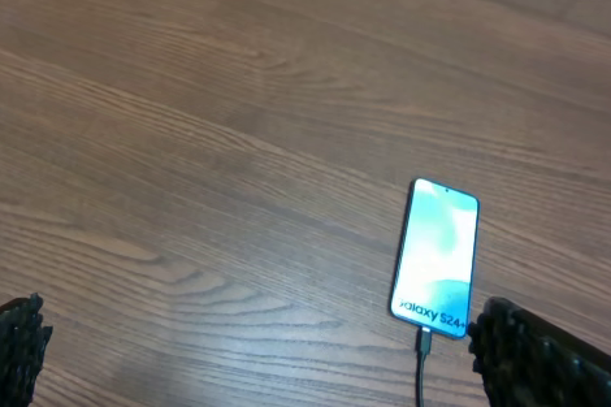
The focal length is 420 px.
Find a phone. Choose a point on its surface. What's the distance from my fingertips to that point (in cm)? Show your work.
Where the fingertips would meet: at (241, 323), depth ≈ 9.5 cm
Phone: at (433, 278), depth ≈ 42.3 cm
Forward = object depth - fingertip depth = 42.3 - 9.5 = 32.8 cm
Right of the fingertips ≈ 19.0 cm
Down from the fingertips ≈ 7.2 cm
Distance = sqrt(forward^2 + right^2 + down^2) = sqrt(32.8^2 + 19.0^2 + 7.2^2) = 38.6 cm
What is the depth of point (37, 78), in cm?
48.1
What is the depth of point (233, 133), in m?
0.48
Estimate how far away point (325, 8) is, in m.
0.58
